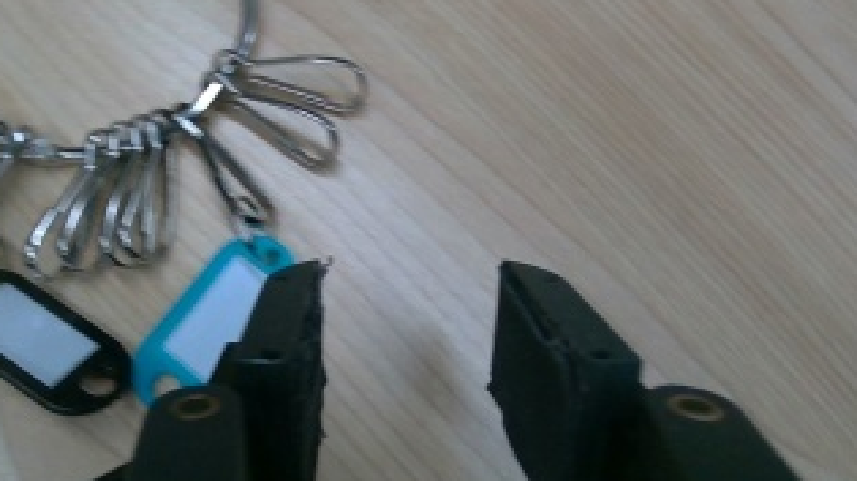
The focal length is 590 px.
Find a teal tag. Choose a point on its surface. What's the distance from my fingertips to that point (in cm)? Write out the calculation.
Where the fingertips would meet: pixel (407, 305), depth: about 11.2 cm
Teal tag: pixel (202, 322), depth: about 13.7 cm
Ahead = object depth - fingertip depth = 13.7 - 11.2 = 2.5 cm
Right of the fingertips: about -4.5 cm
Down from the fingertips: about 0.5 cm
Distance = sqrt(ahead^2 + right^2 + down^2) = sqrt(2.5^2 + (-4.5)^2 + 0.5^2) = 5.2 cm
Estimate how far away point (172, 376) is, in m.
0.136
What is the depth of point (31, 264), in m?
0.141
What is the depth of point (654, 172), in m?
0.153
